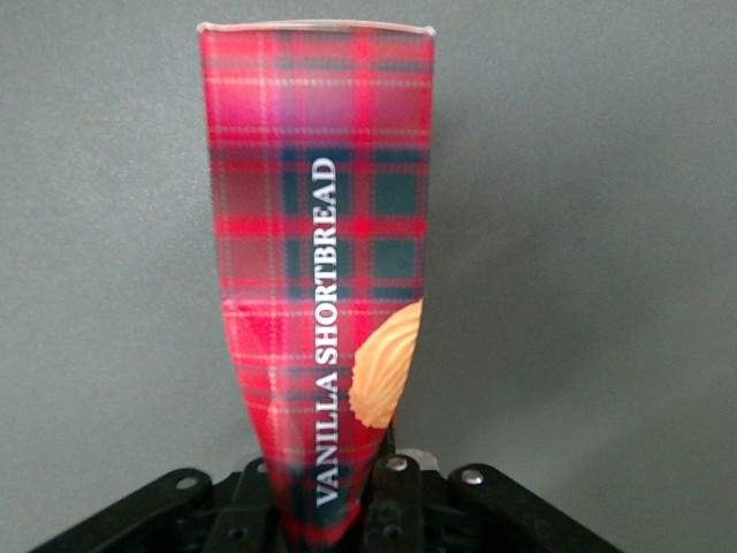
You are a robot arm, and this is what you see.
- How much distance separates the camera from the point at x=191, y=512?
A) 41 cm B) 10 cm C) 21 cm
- B
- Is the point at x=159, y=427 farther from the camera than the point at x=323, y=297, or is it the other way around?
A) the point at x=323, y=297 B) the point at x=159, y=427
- B
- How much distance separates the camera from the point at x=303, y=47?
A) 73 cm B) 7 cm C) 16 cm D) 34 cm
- B
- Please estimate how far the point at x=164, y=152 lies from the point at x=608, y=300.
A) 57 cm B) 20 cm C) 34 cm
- B
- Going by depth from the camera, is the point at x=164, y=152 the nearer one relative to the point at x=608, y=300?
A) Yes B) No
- A
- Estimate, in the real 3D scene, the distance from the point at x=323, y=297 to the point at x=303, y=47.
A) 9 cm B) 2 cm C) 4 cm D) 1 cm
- C
